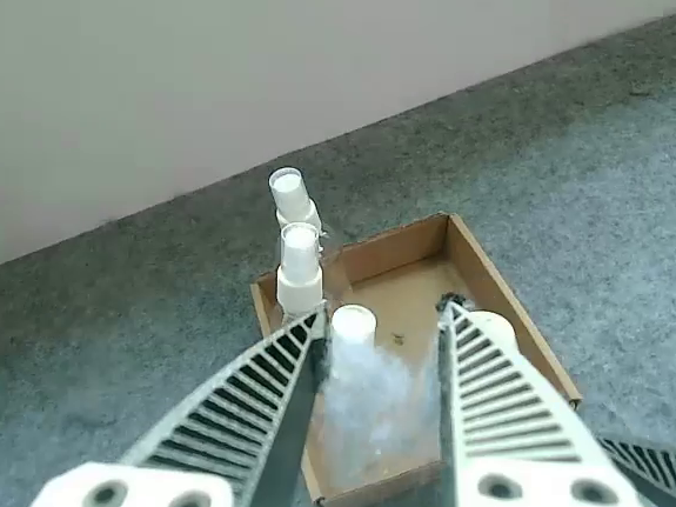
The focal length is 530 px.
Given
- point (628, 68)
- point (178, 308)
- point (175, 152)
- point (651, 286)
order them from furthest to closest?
point (628, 68), point (175, 152), point (178, 308), point (651, 286)

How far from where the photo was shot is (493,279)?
0.336 meters

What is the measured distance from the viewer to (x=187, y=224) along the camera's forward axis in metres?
0.461

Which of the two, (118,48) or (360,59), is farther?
(360,59)

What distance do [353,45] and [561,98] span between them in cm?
20.7

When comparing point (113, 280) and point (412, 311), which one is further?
point (113, 280)

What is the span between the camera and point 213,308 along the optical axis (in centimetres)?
40.1

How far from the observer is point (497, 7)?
0.478 metres

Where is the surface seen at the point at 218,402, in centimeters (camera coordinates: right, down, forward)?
(-2.2, 2.7, 9.8)

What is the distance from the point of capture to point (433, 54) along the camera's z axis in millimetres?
488

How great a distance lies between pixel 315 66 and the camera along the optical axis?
0.449m

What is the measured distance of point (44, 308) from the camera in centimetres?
42.4

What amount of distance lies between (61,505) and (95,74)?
14.88 inches

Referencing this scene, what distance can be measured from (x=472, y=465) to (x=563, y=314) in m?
0.309

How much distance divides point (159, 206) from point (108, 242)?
5.3cm

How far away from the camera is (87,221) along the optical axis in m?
0.469

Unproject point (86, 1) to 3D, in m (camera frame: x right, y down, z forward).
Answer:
(-0.165, -0.165, 0.348)

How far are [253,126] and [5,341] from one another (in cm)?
25.9

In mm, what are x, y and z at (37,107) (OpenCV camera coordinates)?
(-218, -106, 386)

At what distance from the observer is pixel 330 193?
1.509 ft

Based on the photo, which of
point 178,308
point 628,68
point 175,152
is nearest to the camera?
point 178,308

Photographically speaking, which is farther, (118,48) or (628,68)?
(628,68)

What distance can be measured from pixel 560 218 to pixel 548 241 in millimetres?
27
